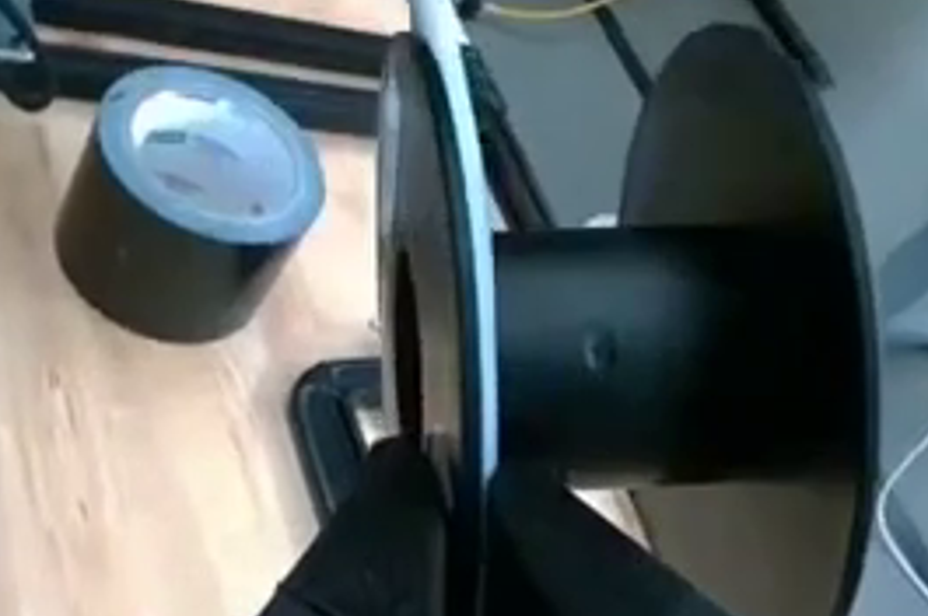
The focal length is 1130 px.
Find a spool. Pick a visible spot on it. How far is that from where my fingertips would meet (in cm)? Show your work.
Where the fingertips would meet: pixel (457, 494), depth ≈ 10.9 cm
Spool: pixel (197, 187), depth ≈ 49.4 cm
Ahead = object depth - fingertip depth = 49.4 - 10.9 = 38.5 cm
Right of the fingertips ≈ -7.6 cm
Down from the fingertips ≈ -6.8 cm
Distance = √(ahead² + right² + down²) = √(38.5² + (-7.6)² + (-6.8)²) = 39.8 cm
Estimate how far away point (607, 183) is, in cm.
229.2
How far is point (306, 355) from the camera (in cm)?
54.9
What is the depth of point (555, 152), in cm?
227.9
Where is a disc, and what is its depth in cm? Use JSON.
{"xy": [733, 152], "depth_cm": 13.3}
